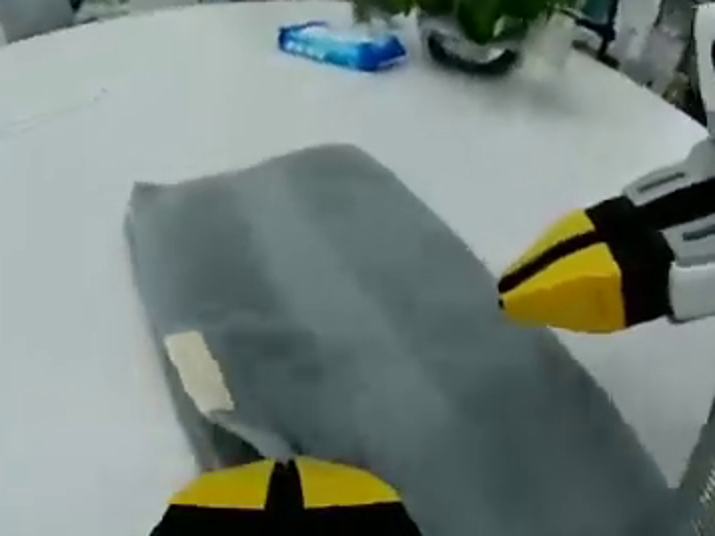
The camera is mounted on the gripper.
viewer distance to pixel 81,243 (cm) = 21.9
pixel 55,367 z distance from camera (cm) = 15.8
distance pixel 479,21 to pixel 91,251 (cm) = 54.8
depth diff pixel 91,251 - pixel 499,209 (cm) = -10.5
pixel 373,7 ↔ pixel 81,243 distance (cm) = 61.5
